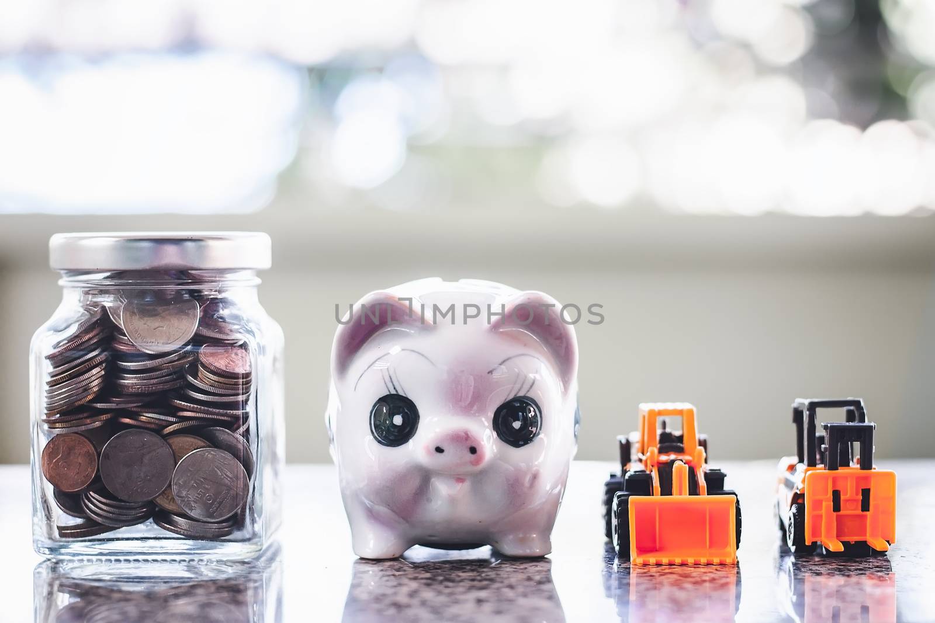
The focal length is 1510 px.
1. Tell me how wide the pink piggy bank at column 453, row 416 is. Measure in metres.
Maybe 0.072 metres.
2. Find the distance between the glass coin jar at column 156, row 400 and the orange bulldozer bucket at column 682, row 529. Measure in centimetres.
It comes to 15.8 centimetres.
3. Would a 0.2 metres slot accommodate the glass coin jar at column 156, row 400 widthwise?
yep
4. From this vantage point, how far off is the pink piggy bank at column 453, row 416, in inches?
It's 17.0 inches away.
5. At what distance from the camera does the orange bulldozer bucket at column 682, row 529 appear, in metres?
Depth: 0.447 metres.
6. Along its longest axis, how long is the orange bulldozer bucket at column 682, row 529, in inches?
It measures roughly 1.2 inches.
